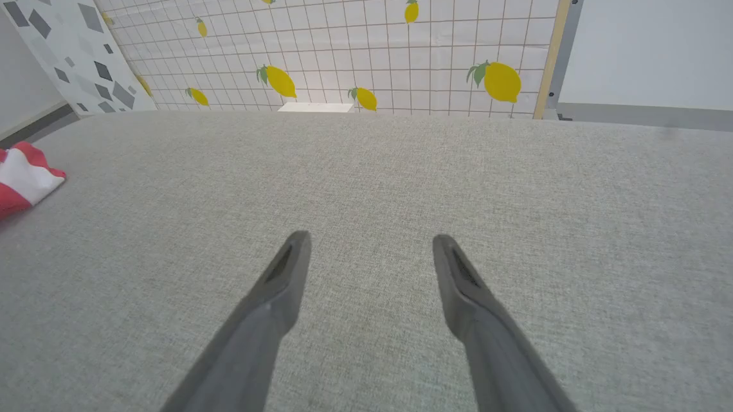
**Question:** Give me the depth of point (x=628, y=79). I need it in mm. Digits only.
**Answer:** 780

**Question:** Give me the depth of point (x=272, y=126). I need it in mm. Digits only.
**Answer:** 334

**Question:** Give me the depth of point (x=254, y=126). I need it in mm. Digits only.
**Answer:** 339

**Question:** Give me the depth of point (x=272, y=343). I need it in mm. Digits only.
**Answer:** 74

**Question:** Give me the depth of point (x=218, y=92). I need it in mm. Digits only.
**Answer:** 991

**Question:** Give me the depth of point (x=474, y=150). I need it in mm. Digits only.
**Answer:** 253

